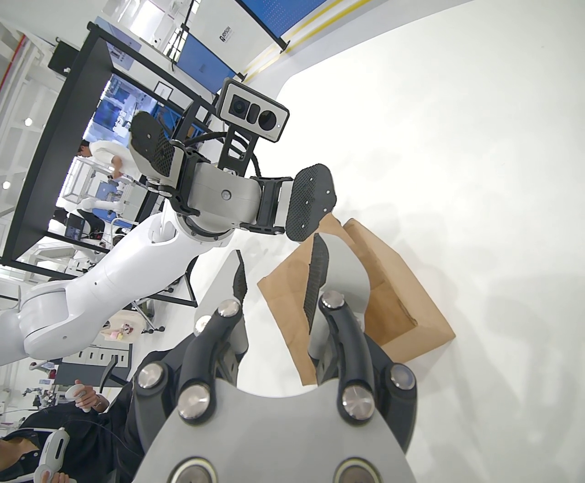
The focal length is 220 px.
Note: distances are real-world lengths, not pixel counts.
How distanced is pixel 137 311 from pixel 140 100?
98.95 inches

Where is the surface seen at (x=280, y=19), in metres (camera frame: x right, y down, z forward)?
(-0.083, -1.704, 1.656)

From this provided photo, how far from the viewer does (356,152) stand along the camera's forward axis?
28.8cm

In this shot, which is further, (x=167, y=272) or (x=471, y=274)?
(x=167, y=272)

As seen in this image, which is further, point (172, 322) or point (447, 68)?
point (172, 322)

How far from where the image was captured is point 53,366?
1778mm

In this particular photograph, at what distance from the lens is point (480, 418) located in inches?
5.13

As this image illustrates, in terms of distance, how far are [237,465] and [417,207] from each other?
224 millimetres

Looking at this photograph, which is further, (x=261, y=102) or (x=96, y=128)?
(x=96, y=128)

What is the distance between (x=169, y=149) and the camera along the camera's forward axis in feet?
0.444

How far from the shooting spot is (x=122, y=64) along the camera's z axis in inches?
99.77

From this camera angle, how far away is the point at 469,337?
0.494 feet

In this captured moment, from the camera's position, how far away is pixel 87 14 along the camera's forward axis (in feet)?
7.063

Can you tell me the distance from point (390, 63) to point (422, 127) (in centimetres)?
13.4

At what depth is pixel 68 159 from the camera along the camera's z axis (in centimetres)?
76.2

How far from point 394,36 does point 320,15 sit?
180.1 centimetres

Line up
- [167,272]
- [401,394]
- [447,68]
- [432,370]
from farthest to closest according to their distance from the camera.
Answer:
[167,272] > [447,68] > [432,370] > [401,394]

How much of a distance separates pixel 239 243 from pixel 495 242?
36.9 cm

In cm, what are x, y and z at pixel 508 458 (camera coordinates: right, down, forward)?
(12.9, 13.1, 11.2)

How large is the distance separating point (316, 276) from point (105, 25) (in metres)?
4.023

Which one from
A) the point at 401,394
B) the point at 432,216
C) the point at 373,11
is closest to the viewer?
the point at 401,394

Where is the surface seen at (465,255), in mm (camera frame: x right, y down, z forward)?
(136, 16, 169)

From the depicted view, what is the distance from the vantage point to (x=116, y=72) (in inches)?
30.46
